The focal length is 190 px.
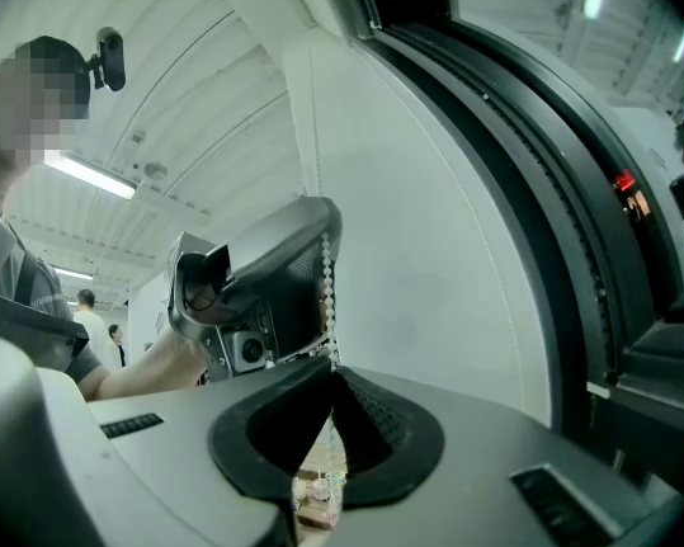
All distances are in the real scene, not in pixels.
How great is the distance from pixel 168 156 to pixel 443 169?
82.58 inches

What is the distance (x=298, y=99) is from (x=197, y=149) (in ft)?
5.149

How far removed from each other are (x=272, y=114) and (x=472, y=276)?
1740 mm

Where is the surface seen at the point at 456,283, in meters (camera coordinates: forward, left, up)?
(0.200, -0.129, -0.012)

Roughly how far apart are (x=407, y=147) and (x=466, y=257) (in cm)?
18.0

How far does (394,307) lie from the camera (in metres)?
0.221

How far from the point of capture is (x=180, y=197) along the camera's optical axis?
1.641 m

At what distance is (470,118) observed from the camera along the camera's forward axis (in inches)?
7.55

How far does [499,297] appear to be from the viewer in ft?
0.590

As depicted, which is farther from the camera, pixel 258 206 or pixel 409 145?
pixel 258 206

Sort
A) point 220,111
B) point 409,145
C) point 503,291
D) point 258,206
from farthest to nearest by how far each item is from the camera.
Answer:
point 258,206 > point 220,111 > point 409,145 > point 503,291

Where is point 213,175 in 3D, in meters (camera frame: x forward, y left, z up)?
(1.555, 1.279, 0.980)

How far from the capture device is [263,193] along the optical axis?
1.866 metres

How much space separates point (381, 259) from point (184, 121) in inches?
71.85

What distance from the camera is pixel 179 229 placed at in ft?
6.871

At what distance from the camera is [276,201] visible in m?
1.874

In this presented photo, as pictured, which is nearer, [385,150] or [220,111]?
[385,150]

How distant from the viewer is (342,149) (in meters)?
0.286

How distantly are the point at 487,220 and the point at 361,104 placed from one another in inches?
12.16

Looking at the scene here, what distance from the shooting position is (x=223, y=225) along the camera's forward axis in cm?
204.1

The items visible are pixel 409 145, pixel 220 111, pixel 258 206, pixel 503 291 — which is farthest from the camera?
pixel 258 206

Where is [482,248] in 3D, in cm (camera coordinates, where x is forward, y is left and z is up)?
(19.4, -16.4, 2.9)
